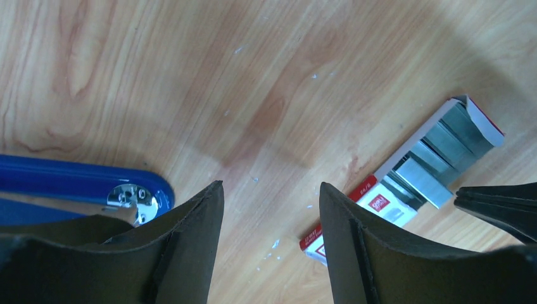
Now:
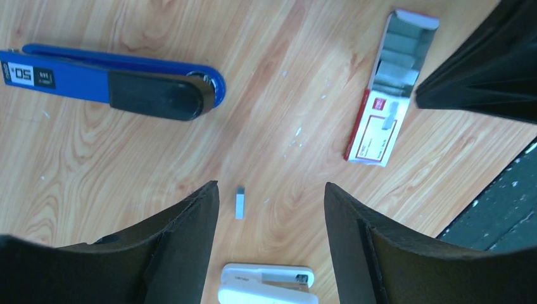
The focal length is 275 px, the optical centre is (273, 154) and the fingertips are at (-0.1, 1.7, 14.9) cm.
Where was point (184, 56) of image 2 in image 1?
[112, 158]
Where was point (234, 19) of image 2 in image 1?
[180, 113]
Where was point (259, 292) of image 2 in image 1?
out of view
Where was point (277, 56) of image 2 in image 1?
[244, 158]
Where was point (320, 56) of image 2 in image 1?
[306, 158]
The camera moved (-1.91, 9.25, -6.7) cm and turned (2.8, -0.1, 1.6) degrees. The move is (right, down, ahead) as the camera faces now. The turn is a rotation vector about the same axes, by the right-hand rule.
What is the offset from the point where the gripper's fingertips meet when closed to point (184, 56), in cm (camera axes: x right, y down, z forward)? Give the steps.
In image 1: (112, 158)
Lens distortion: small
With the camera's turn undone = (112, 158) rotated by (-2.8, 0.1, -1.6) degrees = (113, 176)
Parallax in y = 176 - 56 = 120 px
Pixels from centre = 176 - 154 = 22 px
Depth = (focal length · move down - pixels from centre · move ahead) / parallax = (275 · 9.25 - 22 · (-6.7)) / 120 = (2543.75 - (-147.4)) / 120 = 2691.15 / 120 = 22.4 cm
Right of the camera = (x - centre x) · depth / focal length = (184 - 273) · 22.4 / 275 = -7.2 cm
Down from the camera = (y - centre y) · depth / focal length = (56 - 154) · 22.4 / 275 = -8.0 cm
Offset = (right, down, depth) - fingertips = (-7.2, -8.0, 22.4) - (-0.1, 1.7, 14.9) = (-7.1, -9.7, 7.5) cm
Between the fingers? no
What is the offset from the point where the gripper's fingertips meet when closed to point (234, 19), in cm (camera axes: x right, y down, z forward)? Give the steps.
In image 1: (180, 113)
Lens distortion: small
With the camera's turn undone = (180, 113) rotated by (-2.8, 0.1, -1.6) degrees = (180, 129)
Parallax in y = 129 - 19 = 110 px
Pixels from centre = 129 - 154 = -25 px
Depth = (focal length · move down - pixels from centre · move ahead) / parallax = (275 · 9.25 - (-25) · (-6.7)) / 110 = (2543.75 - 167.5) / 110 = 2376.25 / 110 = 21.6 cm
Right of the camera ≈ -3.1 cm
Down from the camera ≈ -10.7 cm
Offset = (right, down, depth) - fingertips = (-3.1, -10.7, 21.6) - (-0.1, 1.7, 14.9) = (-3.0, -12.4, 6.7) cm
Between the fingers? no
